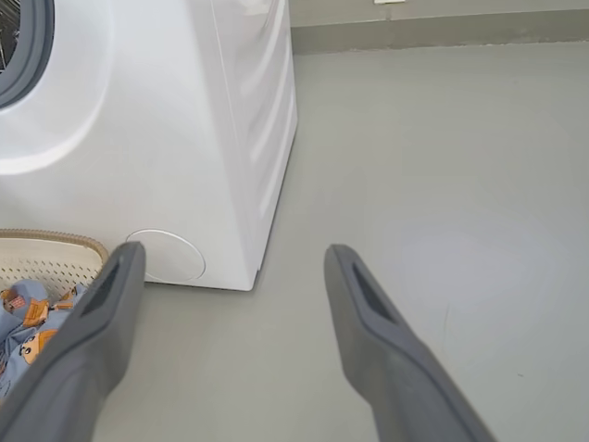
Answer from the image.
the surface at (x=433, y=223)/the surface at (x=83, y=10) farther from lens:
surface at (x=433, y=223)
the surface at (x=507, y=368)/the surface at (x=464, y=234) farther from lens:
surface at (x=464, y=234)
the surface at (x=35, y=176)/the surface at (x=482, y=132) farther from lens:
surface at (x=482, y=132)
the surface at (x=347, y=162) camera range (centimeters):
84.2
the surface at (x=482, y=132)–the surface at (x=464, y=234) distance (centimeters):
26.9
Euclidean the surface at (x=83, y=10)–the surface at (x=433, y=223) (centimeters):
54.6
